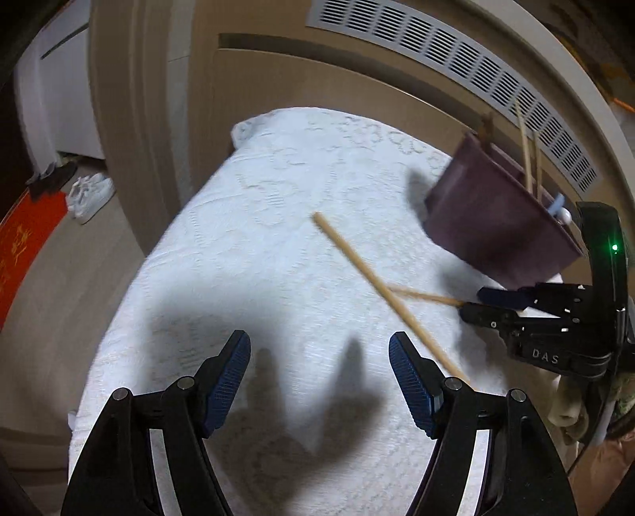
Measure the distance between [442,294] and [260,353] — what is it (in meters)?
0.16

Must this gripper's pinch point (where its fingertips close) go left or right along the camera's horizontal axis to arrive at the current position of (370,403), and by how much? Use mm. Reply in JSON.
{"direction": "right", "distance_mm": 32}

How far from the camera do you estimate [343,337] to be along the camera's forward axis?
0.498ft

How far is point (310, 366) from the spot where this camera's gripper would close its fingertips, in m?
0.03

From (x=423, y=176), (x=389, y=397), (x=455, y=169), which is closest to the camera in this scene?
(x=389, y=397)

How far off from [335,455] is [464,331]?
14.5 cm

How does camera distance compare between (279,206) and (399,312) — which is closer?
(399,312)

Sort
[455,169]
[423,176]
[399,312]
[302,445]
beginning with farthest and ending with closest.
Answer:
[423,176]
[455,169]
[399,312]
[302,445]

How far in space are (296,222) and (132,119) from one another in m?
0.35

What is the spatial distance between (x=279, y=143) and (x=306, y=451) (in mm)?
287

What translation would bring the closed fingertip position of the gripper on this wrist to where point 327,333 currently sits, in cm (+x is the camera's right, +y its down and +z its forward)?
(0.6, 0.6, 2.0)

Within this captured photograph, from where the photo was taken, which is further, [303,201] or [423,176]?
[423,176]

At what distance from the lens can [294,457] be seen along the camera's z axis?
104mm

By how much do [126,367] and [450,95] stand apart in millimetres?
461

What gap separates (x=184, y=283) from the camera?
0.14 m

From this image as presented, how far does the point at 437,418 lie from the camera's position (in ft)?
0.21

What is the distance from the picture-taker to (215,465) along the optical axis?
0.09 metres

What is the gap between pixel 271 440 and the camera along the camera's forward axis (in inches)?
4.23

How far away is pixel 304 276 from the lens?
16.9 cm

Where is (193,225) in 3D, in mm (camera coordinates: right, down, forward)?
(-95, -33, 168)

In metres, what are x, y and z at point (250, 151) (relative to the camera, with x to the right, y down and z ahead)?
(-0.073, -0.124, 0.232)

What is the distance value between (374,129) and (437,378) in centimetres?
34.3

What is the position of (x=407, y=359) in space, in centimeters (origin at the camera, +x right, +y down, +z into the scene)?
(3.8, 3.8, 9.3)

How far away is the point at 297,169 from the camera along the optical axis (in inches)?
9.15

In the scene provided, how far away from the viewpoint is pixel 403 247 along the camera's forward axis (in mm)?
210

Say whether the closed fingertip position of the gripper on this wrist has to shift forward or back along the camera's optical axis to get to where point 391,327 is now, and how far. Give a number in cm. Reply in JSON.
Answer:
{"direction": "forward", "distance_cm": 3.4}
